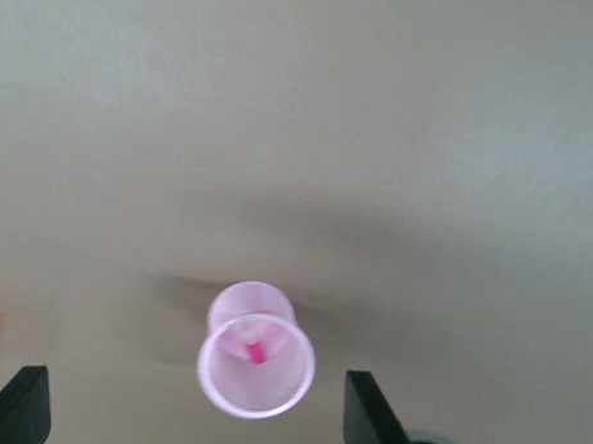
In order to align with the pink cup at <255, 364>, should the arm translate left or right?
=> right
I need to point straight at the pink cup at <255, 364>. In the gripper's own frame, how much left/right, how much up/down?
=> 0.035 m right, 0.111 m down
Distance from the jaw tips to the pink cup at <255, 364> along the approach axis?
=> 0.305 m
